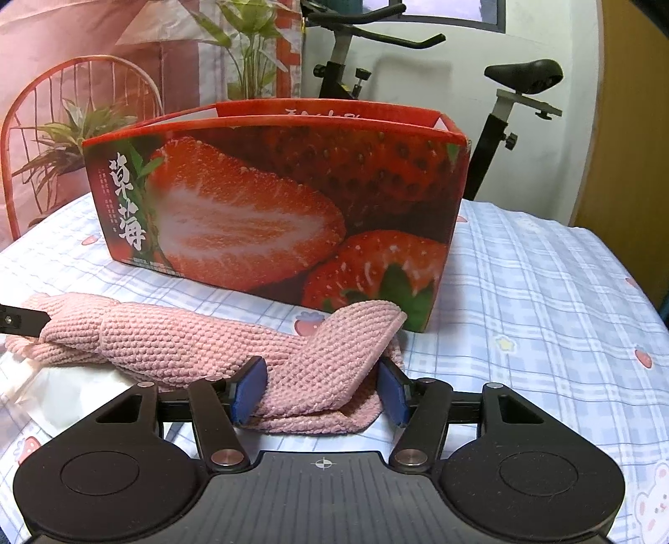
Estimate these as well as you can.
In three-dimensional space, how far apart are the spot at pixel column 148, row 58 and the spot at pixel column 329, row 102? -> approx. 52.3 cm
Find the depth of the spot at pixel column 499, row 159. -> approx. 95.8 cm
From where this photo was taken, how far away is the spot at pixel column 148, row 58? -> approx. 47.2 cm
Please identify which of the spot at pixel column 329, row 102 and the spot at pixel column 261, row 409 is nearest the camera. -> the spot at pixel column 261, row 409
